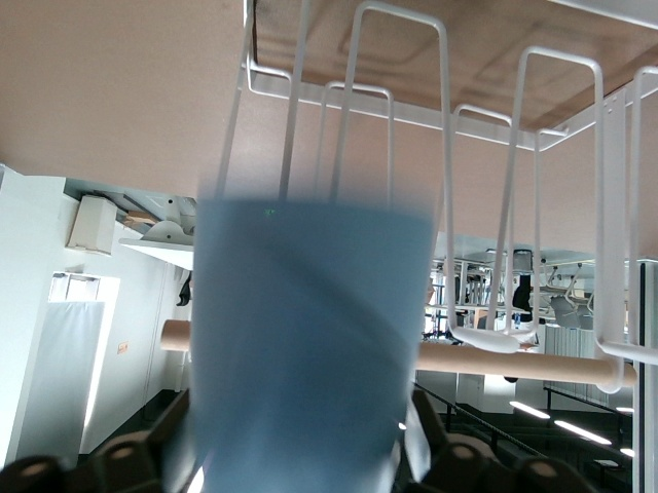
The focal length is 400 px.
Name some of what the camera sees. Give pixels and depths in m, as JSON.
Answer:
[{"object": "cup", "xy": [309, 340], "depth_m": 0.098}]

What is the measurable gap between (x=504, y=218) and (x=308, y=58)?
148 mm

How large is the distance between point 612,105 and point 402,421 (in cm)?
23.8

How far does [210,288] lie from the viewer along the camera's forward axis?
10.1 centimetres

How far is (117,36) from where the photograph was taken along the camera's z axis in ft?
0.79

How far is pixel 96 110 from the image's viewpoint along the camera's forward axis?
35.1cm

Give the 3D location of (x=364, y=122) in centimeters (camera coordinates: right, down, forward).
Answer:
(2.5, -9.9, 30.7)

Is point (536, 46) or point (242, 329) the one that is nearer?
point (242, 329)

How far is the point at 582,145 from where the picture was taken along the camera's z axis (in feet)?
1.04

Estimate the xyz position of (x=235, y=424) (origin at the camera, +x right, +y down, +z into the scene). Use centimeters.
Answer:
(-2.5, 4.5, 10.2)

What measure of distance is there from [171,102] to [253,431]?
0.30m

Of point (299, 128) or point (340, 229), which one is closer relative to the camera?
point (340, 229)

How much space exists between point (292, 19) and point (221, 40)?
5.2 cm

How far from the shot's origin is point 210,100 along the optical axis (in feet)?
1.01

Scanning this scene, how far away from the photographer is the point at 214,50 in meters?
0.25

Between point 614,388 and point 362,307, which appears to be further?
point 614,388

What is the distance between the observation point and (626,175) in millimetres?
221

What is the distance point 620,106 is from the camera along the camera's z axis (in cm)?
23.3
